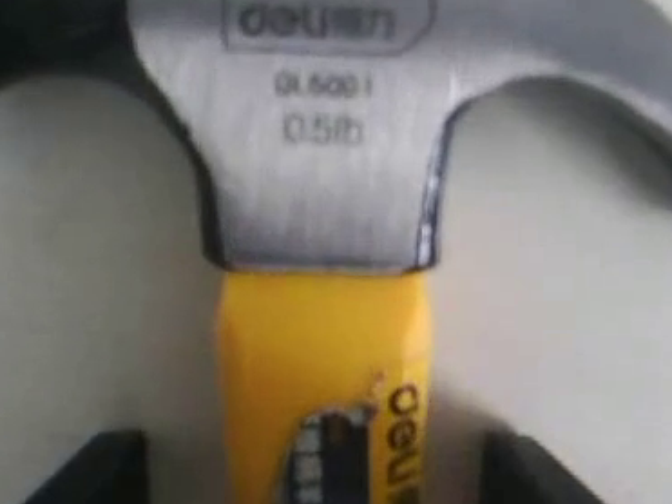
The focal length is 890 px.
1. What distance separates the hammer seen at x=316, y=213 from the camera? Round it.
About 0.09 meters from the camera.
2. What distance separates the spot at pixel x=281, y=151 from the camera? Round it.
About 0.08 meters from the camera.
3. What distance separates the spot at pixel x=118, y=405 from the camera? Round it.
About 0.12 meters from the camera.
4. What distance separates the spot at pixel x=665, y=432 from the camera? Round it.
About 0.13 meters from the camera.
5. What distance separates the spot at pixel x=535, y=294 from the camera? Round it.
About 0.12 meters from the camera.
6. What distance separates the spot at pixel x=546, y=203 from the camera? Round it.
About 0.12 meters from the camera.
